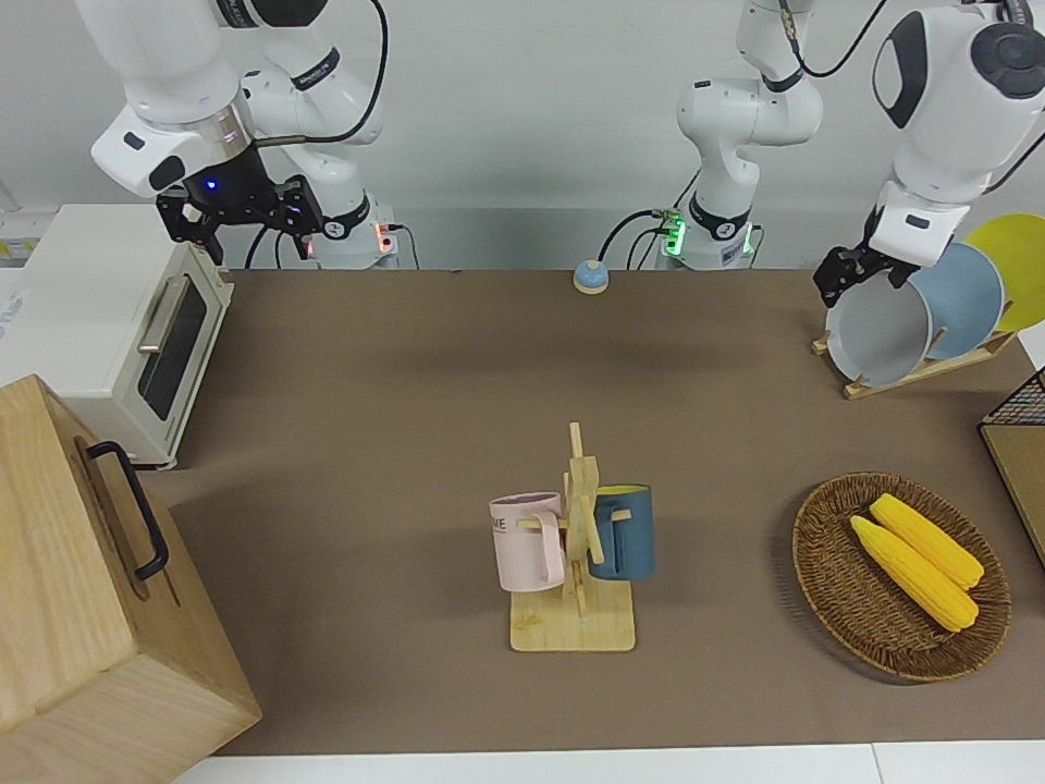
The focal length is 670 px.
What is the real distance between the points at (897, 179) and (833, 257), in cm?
12.2
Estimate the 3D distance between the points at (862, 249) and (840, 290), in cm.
5.9
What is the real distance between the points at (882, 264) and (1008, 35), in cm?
26.2
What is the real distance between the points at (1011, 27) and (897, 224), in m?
0.177
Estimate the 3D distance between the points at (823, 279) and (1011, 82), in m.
0.291
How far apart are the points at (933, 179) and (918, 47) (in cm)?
11.9
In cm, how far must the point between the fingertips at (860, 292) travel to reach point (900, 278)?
4.8
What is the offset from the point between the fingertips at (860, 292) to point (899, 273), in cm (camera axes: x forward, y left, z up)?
-2.0, -4.0, 2.0
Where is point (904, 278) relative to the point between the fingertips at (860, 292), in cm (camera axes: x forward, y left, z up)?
-2.2, -4.4, 1.4
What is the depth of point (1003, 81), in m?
0.539
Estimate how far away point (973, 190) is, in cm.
63.2
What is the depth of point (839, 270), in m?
0.761
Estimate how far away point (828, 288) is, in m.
0.789
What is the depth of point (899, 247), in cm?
65.5
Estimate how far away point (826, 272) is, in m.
0.785
